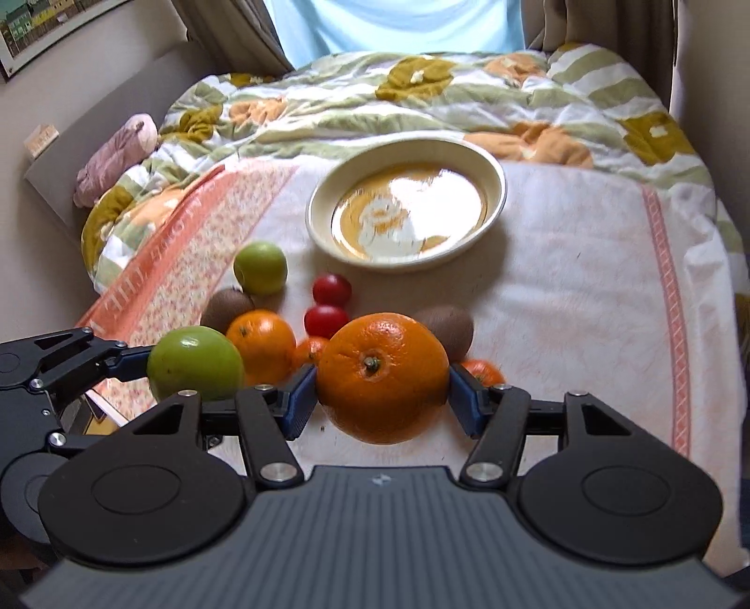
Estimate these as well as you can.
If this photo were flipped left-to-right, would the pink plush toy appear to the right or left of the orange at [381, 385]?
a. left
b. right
b

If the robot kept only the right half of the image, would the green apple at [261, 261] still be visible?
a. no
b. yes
a

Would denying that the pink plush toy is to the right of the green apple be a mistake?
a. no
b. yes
a

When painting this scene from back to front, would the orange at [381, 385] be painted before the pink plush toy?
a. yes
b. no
b

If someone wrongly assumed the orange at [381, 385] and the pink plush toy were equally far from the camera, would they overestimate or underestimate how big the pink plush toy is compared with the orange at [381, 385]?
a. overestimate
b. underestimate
b

